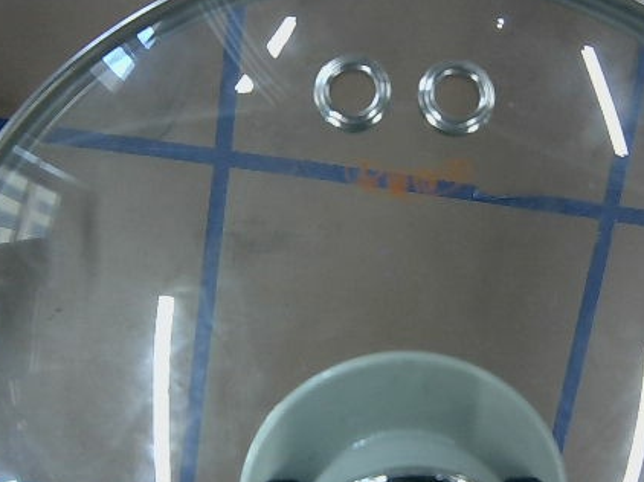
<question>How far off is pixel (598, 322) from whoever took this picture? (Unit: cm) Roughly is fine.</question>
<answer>41 cm</answer>
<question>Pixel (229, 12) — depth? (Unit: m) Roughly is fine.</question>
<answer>0.15 m</answer>
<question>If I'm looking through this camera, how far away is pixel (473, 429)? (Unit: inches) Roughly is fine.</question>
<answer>6 in</answer>
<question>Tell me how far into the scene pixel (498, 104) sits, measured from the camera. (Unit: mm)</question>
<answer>203 mm</answer>
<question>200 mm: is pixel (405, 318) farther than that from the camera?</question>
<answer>Yes</answer>
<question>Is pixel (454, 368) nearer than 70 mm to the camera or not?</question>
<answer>No</answer>
